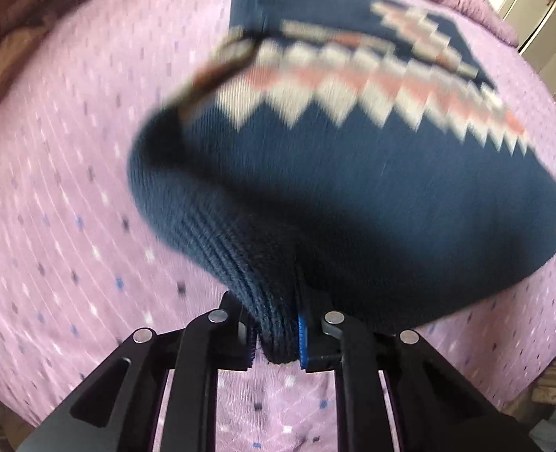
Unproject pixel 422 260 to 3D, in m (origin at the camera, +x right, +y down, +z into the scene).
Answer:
(0.110, 0.028, 0.163)

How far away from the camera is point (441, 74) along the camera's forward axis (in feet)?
0.792

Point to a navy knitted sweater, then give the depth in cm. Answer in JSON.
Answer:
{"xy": [354, 193], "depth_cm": 17.3}

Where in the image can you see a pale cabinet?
(543,3)

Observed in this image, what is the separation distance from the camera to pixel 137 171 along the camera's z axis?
0.389 feet

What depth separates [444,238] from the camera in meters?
0.170

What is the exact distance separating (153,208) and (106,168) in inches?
5.04

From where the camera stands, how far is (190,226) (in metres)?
0.104

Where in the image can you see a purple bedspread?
(56, 193)

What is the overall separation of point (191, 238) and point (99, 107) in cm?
23.8

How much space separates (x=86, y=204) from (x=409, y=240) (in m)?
0.274

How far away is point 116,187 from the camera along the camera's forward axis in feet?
0.581

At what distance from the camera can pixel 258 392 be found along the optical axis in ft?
0.490

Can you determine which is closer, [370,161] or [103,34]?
[370,161]

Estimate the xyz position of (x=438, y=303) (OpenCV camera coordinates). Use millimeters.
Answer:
(124, 62, 154)

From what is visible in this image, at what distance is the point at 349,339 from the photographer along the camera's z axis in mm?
66

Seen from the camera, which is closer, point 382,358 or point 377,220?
point 382,358

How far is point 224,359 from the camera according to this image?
6.6 cm

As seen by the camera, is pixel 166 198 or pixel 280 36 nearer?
pixel 166 198

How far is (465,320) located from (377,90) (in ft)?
0.795
